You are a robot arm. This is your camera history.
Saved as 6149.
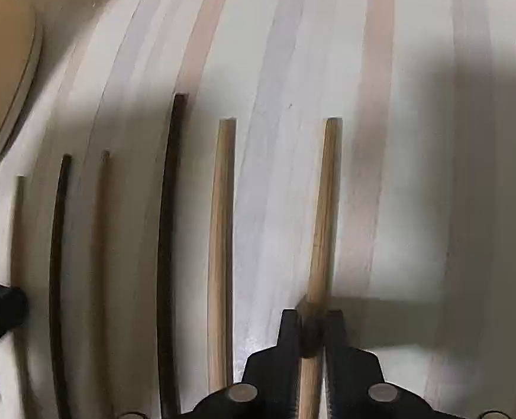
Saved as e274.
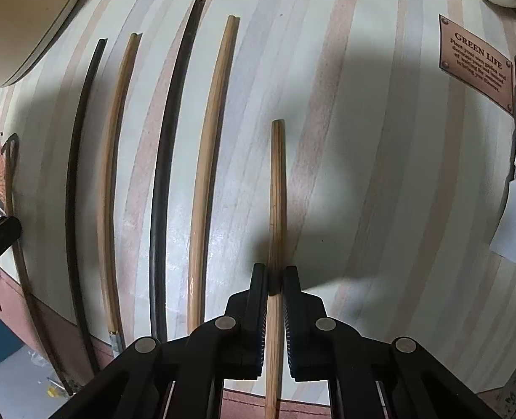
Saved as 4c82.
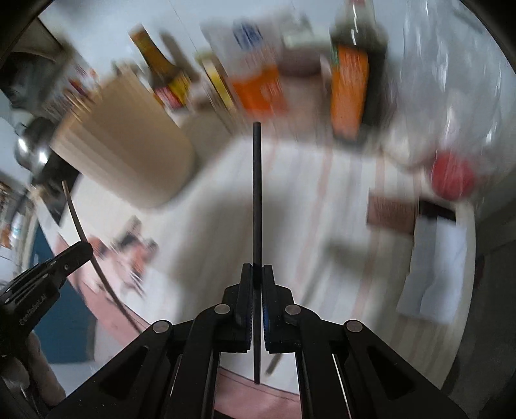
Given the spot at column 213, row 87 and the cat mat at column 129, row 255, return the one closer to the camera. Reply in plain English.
In the depth comparison of the spot at column 213, row 87 and the cat mat at column 129, row 255, the closer one is the spot at column 213, row 87.
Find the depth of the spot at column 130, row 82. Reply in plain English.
The distance between the lens and the spot at column 130, row 82 is 15.3 cm.
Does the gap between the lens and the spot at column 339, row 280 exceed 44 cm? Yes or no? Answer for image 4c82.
no
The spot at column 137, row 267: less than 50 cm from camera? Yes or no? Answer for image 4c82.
yes
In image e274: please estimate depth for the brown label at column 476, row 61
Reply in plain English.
From where the picture was taken, the brown label at column 476, row 61 is about 10.7 cm away.
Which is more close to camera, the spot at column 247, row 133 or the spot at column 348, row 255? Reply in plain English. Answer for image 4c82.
Of the spot at column 247, row 133 and the spot at column 348, row 255, nearest the camera position is the spot at column 348, row 255.
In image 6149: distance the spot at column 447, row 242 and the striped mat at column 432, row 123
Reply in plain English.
Going straight from the spot at column 447, row 242 to the striped mat at column 432, row 123 covers 4.7 cm.
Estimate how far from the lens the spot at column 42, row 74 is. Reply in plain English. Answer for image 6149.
The spot at column 42, row 74 sits 19.6 cm from the camera.
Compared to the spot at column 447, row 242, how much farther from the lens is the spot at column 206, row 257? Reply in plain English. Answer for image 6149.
Depth-wise, the spot at column 206, row 257 exceeds the spot at column 447, row 242 by 2.3 cm.
